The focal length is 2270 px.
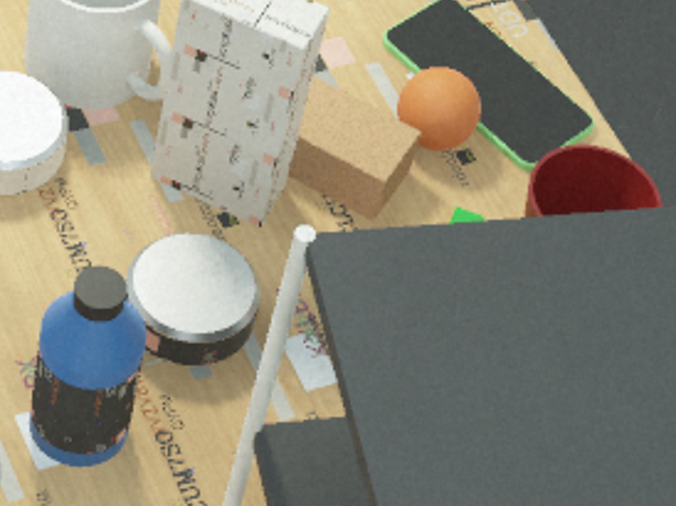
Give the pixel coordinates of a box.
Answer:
[235, 90]

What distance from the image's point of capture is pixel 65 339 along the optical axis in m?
1.288

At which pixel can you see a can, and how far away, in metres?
(193, 297), 1.417 metres

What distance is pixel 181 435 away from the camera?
4.580 feet

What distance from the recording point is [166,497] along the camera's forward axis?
1.368 m

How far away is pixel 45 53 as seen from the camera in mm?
1511

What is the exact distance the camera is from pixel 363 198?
1.512 metres

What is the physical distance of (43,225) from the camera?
147.4 centimetres

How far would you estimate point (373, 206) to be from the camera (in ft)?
4.962

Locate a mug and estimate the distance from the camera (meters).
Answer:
(92, 40), 1.485 meters
